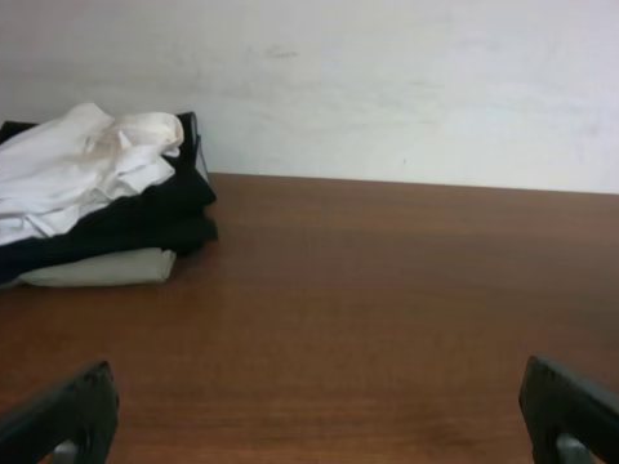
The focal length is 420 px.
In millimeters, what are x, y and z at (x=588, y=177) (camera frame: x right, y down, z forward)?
(426, -84, 621)

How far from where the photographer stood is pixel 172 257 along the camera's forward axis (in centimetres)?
39.8

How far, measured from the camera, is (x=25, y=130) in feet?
1.761

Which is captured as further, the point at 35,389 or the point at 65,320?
the point at 65,320

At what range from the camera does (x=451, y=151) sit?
60.3 centimetres

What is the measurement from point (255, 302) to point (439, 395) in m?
0.171

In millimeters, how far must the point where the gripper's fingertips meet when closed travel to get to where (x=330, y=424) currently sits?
202

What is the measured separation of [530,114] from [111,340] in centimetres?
58.1

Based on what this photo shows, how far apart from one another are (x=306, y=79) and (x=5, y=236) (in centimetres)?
38.1

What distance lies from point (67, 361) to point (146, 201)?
0.544ft

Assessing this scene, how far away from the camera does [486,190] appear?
0.619 metres

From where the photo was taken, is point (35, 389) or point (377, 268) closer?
point (35, 389)

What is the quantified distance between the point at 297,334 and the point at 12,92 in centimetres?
52.6

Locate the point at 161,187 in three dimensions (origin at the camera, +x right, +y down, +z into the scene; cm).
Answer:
(-14.8, -4.5, 42.6)

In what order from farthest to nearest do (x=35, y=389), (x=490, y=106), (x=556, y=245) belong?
(x=490, y=106), (x=556, y=245), (x=35, y=389)

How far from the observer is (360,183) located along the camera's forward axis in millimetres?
614

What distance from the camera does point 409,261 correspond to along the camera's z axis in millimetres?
447

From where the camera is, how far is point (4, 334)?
33.0 cm

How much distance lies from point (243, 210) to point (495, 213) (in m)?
0.335

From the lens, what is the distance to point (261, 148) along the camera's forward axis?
0.605 metres

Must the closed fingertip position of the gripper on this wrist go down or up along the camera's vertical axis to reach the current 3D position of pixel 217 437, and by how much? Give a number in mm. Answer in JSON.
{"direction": "down", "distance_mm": 95}

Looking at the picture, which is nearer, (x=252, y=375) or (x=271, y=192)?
(x=252, y=375)

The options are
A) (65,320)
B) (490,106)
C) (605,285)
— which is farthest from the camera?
(490,106)

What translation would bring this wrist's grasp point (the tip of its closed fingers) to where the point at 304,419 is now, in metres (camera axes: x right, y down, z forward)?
(-0.005, 0.090, 0.181)

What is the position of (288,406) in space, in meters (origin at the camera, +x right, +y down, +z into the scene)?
(-0.014, 0.119, 0.284)

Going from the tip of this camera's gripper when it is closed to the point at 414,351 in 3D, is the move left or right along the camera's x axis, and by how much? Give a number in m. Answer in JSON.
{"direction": "right", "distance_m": 0.082}

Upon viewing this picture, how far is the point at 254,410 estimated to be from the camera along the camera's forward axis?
280 mm
